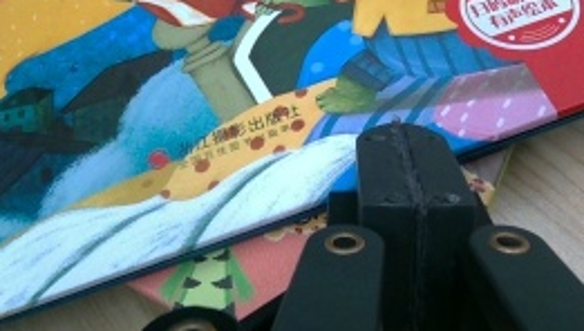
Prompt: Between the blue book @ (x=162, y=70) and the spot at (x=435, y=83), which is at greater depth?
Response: the blue book @ (x=162, y=70)

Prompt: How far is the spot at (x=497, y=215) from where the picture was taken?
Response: about 124 mm

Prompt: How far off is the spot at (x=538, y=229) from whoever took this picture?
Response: about 120 mm

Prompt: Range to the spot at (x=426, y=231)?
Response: about 70 mm

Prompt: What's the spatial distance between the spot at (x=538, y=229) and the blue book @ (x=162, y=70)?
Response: about 109 mm

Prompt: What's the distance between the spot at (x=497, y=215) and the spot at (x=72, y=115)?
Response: about 116 mm

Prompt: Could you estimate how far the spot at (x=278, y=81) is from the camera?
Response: about 126 mm

